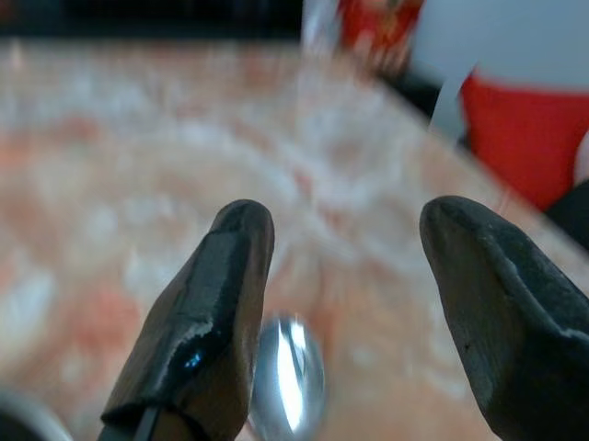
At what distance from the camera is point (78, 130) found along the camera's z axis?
1.322ft

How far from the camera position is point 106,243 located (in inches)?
10.40

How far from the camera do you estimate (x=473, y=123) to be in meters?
0.854

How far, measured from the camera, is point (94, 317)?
21.5 centimetres

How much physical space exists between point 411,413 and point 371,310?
0.064 m

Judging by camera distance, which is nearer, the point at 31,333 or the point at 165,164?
the point at 31,333

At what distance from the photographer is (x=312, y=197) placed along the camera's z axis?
1.072 feet

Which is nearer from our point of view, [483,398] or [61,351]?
[483,398]

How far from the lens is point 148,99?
0.481 metres

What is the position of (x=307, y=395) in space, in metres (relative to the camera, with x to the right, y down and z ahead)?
(0.008, 0.084, 0.173)

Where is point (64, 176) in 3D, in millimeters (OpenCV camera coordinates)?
(-203, -37, 329)

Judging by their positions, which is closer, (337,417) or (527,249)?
(527,249)

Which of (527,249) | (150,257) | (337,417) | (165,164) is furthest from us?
(165,164)

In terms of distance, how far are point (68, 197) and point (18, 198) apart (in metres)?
0.038

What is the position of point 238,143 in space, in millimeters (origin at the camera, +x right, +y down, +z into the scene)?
(-57, -81, 397)

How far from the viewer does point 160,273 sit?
244 mm

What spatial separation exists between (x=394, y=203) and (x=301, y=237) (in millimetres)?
101

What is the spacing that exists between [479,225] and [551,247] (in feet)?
0.927

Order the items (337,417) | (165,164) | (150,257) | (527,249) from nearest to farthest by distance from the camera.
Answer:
(527,249)
(337,417)
(150,257)
(165,164)

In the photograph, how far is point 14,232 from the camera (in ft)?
0.879

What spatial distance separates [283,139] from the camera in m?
0.414

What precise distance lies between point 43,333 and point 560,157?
96.5 cm
